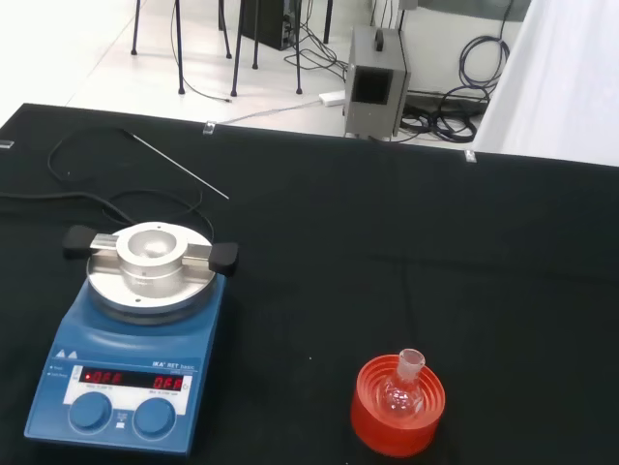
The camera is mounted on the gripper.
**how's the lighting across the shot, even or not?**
No, the floor at the top is very bright and washed out while the black table surface stays dark.

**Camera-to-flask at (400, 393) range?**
62 cm.

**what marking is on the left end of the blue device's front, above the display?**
two small white triangles

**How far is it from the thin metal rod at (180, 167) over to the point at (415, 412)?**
59 cm.

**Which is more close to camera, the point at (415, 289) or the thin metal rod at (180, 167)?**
The point at (415, 289).

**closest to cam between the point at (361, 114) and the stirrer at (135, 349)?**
The stirrer at (135, 349).

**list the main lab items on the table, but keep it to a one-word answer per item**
hotplate, flask, stand, probe

